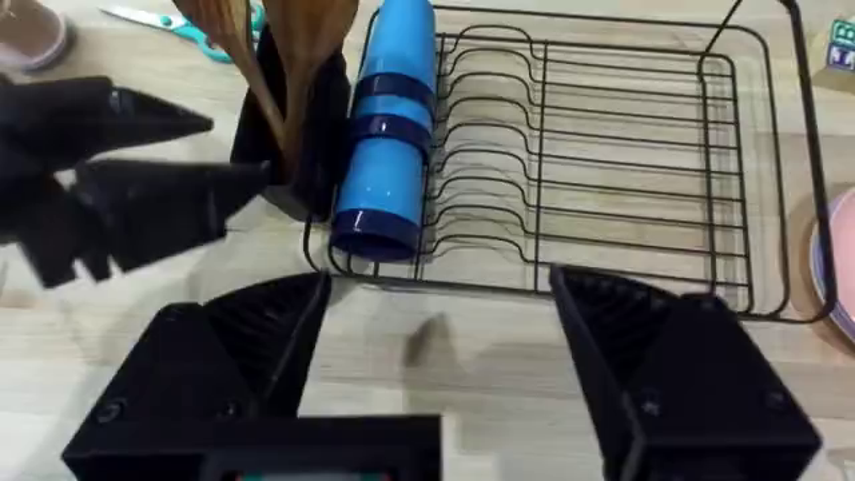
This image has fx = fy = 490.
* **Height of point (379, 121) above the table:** 9.1 cm
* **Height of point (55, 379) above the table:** 0.0 cm
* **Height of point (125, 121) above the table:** 19.1 cm
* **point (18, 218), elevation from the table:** 26.7 cm
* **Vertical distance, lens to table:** 45.7 cm
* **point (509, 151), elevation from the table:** 0.0 cm
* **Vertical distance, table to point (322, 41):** 19.1 cm
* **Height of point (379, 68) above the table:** 9.0 cm
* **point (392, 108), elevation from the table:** 9.3 cm
